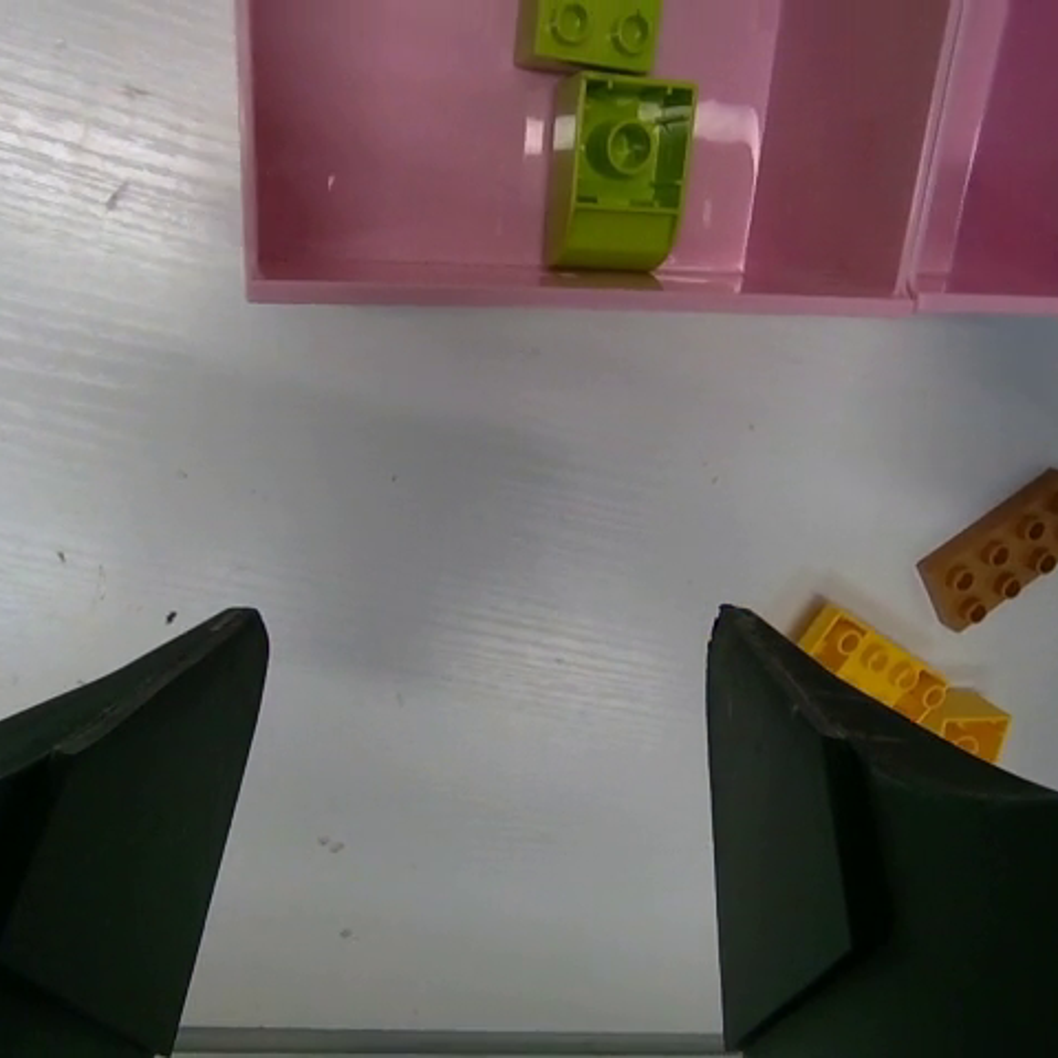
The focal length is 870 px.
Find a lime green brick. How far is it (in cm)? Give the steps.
Position in the image: (622, 133)
Opposite edges: (551, 168), (687, 179)
Size in the image = √((687 - 551)² + (179 - 168)²) = 136 px
Actual size ≈ 3.6 cm
Distance from the camera = focal length · actual size / size in the image = 870 · 3.6 / 136 = 23.0 cm
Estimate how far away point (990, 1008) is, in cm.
5.7
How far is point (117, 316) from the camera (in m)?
0.226
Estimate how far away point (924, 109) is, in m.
0.190
